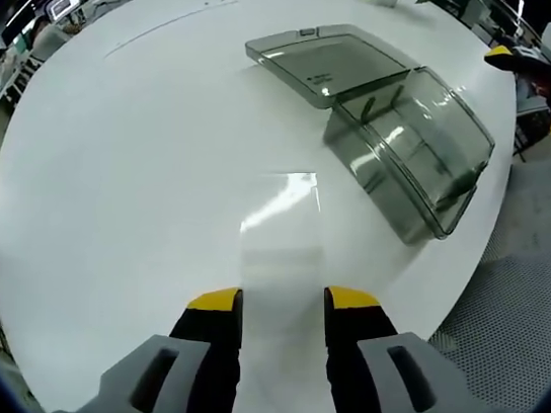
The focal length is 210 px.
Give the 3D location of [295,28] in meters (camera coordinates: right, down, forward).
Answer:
(0.027, -0.259, 0.231)

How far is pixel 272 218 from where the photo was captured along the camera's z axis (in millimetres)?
145

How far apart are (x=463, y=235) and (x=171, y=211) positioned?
10.10 inches

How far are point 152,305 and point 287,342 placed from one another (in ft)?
0.314

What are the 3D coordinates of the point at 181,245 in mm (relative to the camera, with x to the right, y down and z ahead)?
(-65, 27, 136)

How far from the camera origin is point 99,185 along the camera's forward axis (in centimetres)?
14.6

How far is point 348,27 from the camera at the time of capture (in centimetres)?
19.5

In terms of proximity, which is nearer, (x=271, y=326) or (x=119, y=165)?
(x=271, y=326)

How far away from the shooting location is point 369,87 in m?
0.139

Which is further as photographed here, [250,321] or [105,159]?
[105,159]

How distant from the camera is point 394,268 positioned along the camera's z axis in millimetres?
136

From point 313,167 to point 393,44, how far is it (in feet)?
1.023

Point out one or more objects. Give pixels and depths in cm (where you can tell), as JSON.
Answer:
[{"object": "clear divider", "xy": [279, 219]}, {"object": "mesh chair", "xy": [530, 288]}, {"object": "box", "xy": [428, 161], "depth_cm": 16.6}]

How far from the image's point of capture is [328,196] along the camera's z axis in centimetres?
15.1

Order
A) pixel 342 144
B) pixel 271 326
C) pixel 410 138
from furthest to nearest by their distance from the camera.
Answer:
pixel 410 138 > pixel 342 144 > pixel 271 326

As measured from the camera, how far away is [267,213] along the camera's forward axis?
146mm

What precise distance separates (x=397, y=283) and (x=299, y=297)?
0.075 meters

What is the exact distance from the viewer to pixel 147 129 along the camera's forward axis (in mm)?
165
